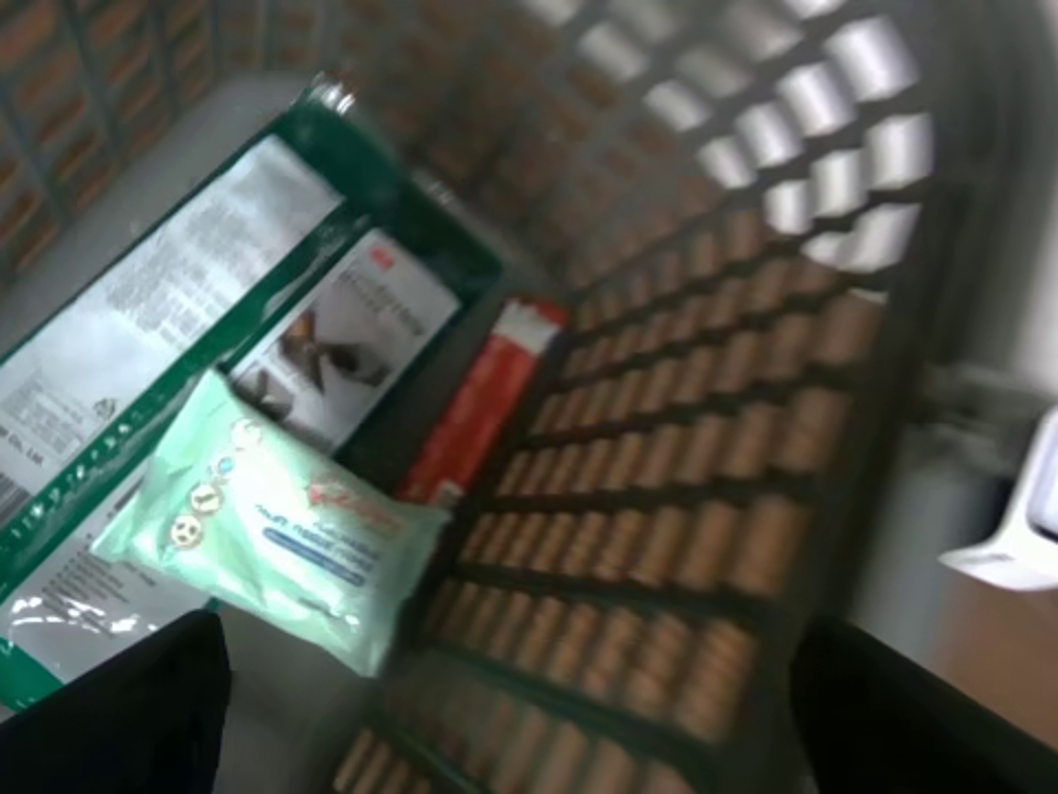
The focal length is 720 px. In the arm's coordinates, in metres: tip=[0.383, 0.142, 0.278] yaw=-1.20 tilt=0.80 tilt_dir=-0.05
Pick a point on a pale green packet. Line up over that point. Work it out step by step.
Pale green packet: pixel (247, 519)
Spot straight below the gripper: (289, 604)
Offset right in the image ~ -0.021 m
Offset up in the image ~ 0.035 m
Image right, in the arm's axes = (cos(yaw), sin(yaw)) = (cos(-1.20), sin(-1.20)) = (0.362, -0.932)
Image up, in the arm's axes = (-sin(yaw), cos(yaw)) = (0.932, 0.362)
Move = offset right * image right + offset up * image up = -0.021 * (0.362, -0.932) + 0.035 * (0.932, 0.362) = (0.025, 0.032) m
Goal = tip + move = (0.383, 0.142) + (0.025, 0.032) = (0.408, 0.174) m
Length of the move = sqrt(0.025**2 + 0.032**2) = 0.041 m
Lined up to begin with (within 0.02 m)? 0.041 >= 0.02, so no
